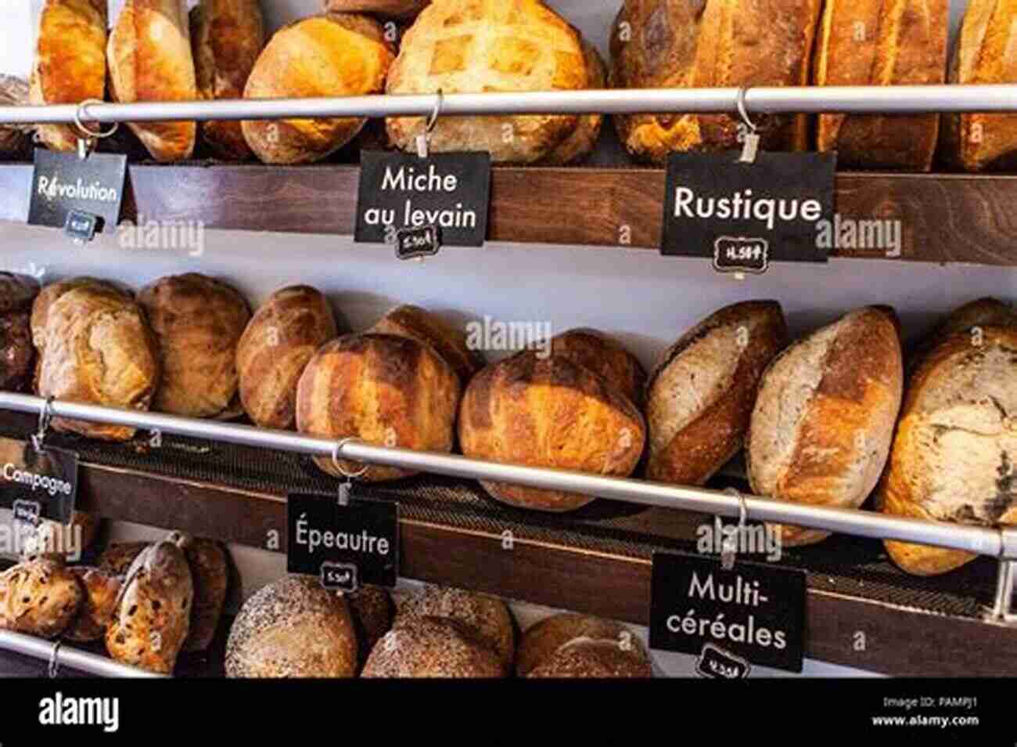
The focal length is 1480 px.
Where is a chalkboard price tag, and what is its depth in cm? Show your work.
Location: (749, 207)
Opposite edges: (665, 211), (832, 206)
Size in pixels = √((832 − 665)² + (211 − 206)²) = 167 px
Real size ≈ 14.5 cm
Distance = focal length × real size ÷ size in pixels = 1480 × 14.5 ÷ 167 = 128.5 cm
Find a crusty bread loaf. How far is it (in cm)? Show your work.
Location: (827, 417)
Opposite edges: (782, 539), (874, 308)
Size in pixels = √((874 − 782)² + (539 − 308)²) = 249 px
Real size ≈ 23.1 cm
Distance = focal length × real size ÷ size in pixels = 1480 × 23.1 ÷ 249 = 137.3 cm
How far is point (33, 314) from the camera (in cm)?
192.5
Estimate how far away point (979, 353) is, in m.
1.380
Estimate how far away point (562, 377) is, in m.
1.493
